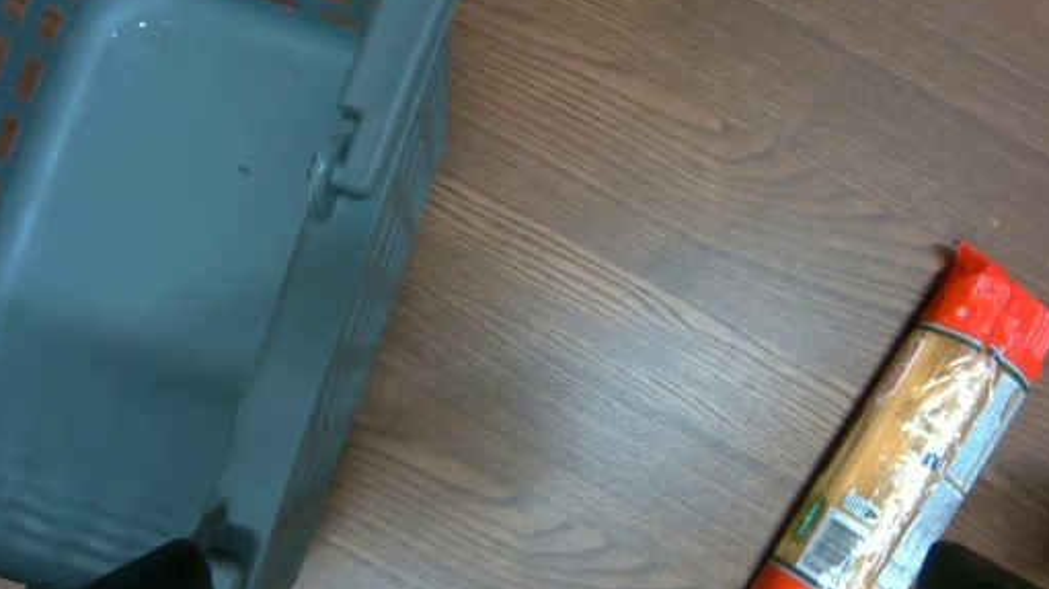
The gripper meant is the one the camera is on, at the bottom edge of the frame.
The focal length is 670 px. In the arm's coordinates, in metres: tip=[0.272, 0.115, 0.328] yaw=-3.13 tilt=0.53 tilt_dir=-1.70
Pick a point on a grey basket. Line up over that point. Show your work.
Grey basket: pixel (161, 206)
Spot straight below the gripper: (510, 430)
Offset right in the image ~ -0.218 m
Offset up in the image ~ 0.139 m
Image right, in the arm's axes = (cos(yaw), sin(yaw)) = (cos(-3.13), sin(-3.13)) = (-1.000, -0.012)
Image up, in the arm's axes = (-sin(yaw), cos(yaw)) = (0.012, -1.000)
Move = offset right * image right + offset up * image up = -0.218 * (-1.000, -0.012) + 0.139 * (0.012, -1.000) = (0.220, -0.136) m
Target = tip + move = (0.272, 0.115) + (0.220, -0.136) = (0.492, -0.021) m
Length of the move = sqrt(0.220**2 + (-0.136)**2) = 0.259 m
Already lined up (within 0.02 m)? 0.259 >= 0.02, so no
